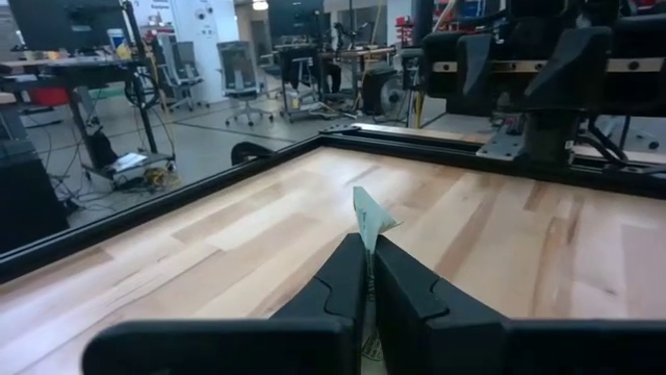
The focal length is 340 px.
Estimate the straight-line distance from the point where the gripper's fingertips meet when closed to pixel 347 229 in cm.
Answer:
25.9

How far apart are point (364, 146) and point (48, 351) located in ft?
1.594

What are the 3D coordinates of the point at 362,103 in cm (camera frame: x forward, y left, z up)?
(385.9, -30.6, 99.7)

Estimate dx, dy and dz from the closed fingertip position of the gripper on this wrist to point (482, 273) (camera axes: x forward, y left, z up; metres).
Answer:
(0.182, -0.117, -0.053)

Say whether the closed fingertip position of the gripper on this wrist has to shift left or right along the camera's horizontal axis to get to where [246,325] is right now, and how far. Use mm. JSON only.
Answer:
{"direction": "left", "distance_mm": 20}

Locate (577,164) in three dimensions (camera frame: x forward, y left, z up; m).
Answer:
(0.448, -0.324, 0.036)

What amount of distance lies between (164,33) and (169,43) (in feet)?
0.369

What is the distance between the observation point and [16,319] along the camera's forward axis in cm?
27.7

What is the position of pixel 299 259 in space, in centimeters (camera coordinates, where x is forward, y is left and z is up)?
(32.4, 3.5, -6.6)

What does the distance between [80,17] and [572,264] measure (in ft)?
11.066

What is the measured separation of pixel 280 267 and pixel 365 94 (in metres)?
3.646

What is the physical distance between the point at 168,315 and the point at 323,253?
0.142m

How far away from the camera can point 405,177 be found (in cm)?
49.0

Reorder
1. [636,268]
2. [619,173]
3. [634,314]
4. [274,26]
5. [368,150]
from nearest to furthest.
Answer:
[634,314], [636,268], [619,173], [368,150], [274,26]

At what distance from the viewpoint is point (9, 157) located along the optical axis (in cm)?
206.5

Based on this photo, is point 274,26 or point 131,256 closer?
point 131,256

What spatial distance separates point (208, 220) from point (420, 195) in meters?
0.267

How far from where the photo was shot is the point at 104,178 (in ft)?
10.323

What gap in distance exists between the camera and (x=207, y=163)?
318.5 cm

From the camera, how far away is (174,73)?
434.4cm

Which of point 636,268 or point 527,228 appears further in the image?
point 527,228

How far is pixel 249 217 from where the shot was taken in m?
0.408

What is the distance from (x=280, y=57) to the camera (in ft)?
13.035

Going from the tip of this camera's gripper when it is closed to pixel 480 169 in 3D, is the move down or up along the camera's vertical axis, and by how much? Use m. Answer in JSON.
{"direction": "up", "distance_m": 0.051}

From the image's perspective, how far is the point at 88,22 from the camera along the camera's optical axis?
8.401 ft

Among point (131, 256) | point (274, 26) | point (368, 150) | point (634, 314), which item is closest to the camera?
point (634, 314)

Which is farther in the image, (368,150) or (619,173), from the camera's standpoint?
(368,150)
